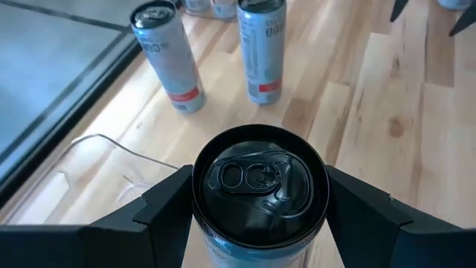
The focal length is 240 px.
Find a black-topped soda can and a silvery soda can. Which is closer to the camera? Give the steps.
Black-topped soda can: at (262, 182), depth ~ 9.3 cm
Silvery soda can: at (158, 26), depth ~ 26.5 cm
Comparison: 9.3 < 26.5
Closer: black-topped soda can
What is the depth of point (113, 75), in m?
0.45
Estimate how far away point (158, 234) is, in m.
0.07
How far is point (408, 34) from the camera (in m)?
0.43
